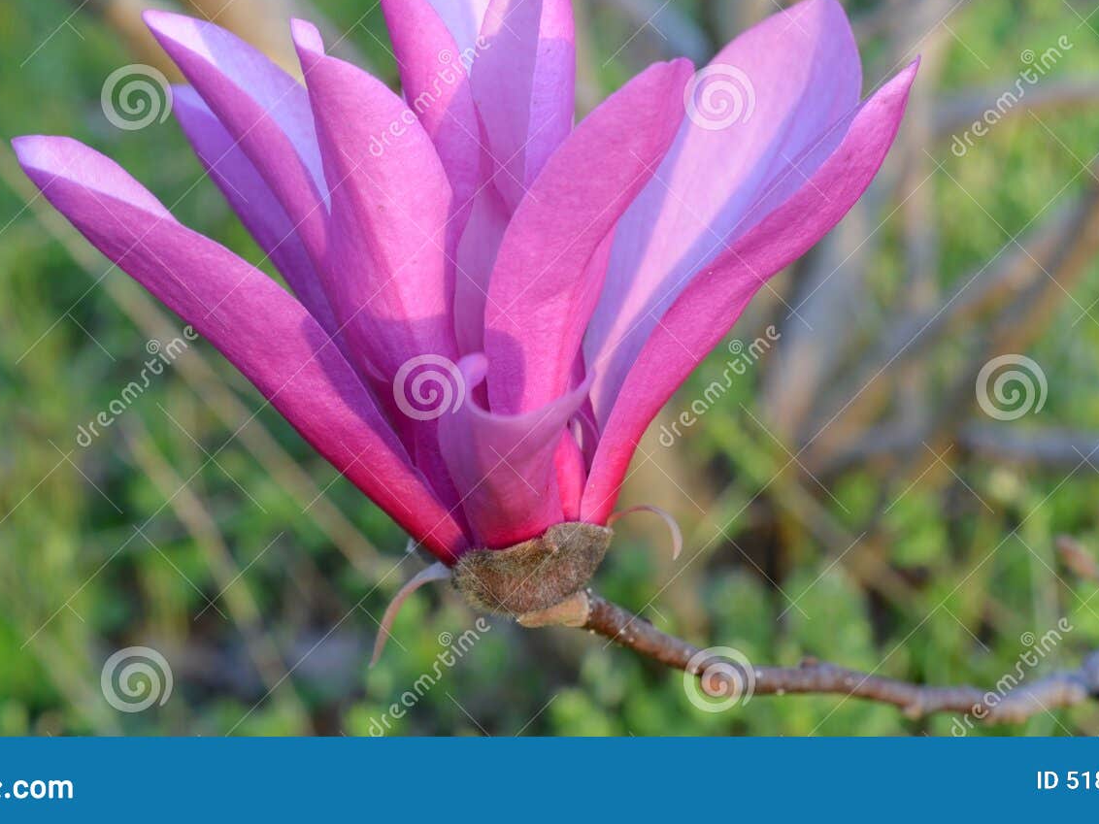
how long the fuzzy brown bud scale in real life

20 mm.

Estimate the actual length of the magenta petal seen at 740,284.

71 mm.

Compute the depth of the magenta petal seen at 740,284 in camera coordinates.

285 mm.

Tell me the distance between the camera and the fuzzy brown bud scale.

299 mm.

